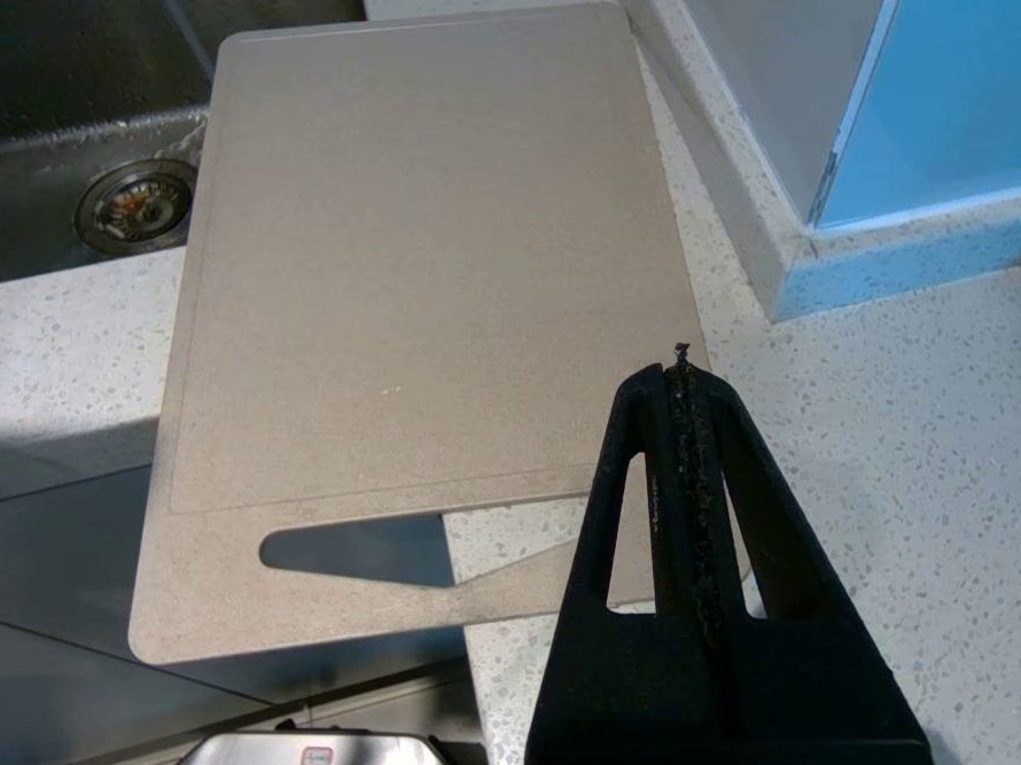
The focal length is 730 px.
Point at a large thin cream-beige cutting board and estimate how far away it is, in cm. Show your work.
Location: (435, 273)
Opposite edges: (172, 350), (696, 307)
Size in the image = sqrt((696 - 172)^2 + (350 - 307)^2) = 526 px
Physical size ≈ 25.0 cm
Depth = focal length * physical size / size in the image = 730 * 25.0 / 526 = 34.7 cm
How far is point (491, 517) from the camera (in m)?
0.306
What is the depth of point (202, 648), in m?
0.281
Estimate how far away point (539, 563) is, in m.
0.298
